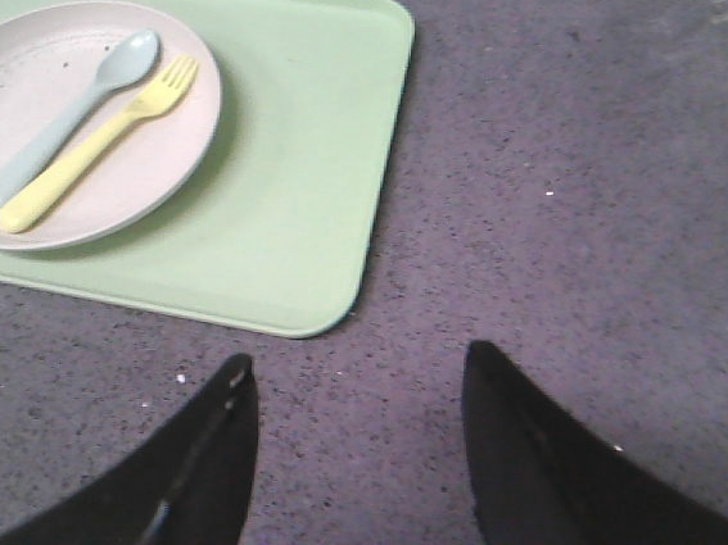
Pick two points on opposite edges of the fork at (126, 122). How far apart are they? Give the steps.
Actual span ≈ 15.8 cm
Edge pixels: (2, 229), (196, 63)
Apparent span = √((196 - 2)² + (229 - 63)²) = 255 px
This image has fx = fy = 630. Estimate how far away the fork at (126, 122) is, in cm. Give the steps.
Depth = focal length · actual span / apparent span = 630 · 15.8 / 255 = 39.0 cm
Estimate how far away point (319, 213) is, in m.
0.379
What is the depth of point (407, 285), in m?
0.356
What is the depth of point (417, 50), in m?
0.450
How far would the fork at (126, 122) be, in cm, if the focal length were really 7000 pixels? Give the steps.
Depth = focal length · actual span / apparent span = 7000 · 15.8 / 255 = 433.7 cm
